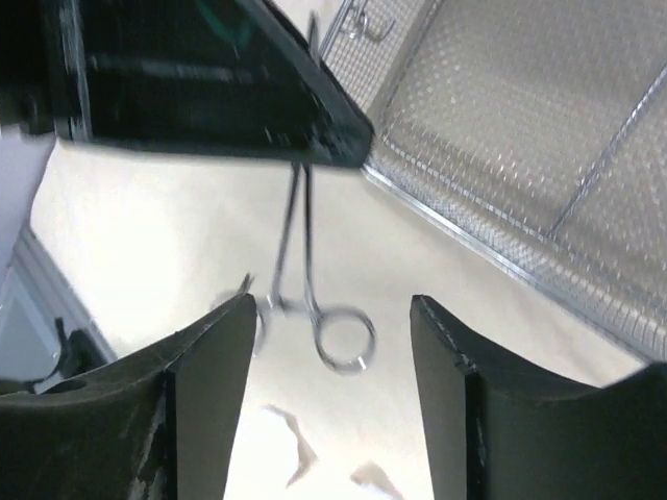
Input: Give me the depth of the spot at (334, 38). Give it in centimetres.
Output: 27.9 cm
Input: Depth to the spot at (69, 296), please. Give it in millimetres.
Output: 584 mm
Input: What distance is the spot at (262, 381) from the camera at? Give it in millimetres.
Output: 400 mm
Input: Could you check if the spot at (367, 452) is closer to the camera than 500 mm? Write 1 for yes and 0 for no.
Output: 1
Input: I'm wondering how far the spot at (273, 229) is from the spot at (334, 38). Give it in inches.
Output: 6.6 in
